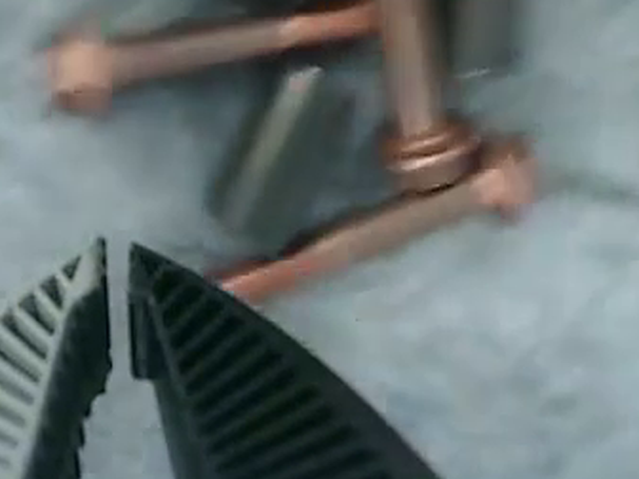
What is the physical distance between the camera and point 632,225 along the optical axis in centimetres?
17.8

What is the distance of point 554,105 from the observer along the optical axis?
0.17m

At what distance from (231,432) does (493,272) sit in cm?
9.3

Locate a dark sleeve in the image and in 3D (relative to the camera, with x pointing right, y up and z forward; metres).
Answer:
(278, 149), at (-0.007, 0.016, 0.152)

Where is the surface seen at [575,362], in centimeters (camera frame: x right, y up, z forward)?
(5.1, -2.5, 18.7)

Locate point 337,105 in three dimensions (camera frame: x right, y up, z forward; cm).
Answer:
(0.3, 2.4, 15.3)

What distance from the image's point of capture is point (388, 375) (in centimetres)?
18.1

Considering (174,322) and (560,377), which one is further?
(560,377)

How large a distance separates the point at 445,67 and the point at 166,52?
0.05 metres

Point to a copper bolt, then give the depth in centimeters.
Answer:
[373,229], 16.3 centimeters

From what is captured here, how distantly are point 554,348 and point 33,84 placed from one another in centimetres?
11.6

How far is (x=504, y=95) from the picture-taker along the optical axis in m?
0.17

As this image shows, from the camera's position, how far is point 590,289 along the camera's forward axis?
182 mm

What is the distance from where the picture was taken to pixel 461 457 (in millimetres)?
190

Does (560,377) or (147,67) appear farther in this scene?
(560,377)

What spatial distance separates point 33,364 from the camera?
0.10 m

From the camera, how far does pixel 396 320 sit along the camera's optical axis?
0.18 m

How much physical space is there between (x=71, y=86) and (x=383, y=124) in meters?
0.06
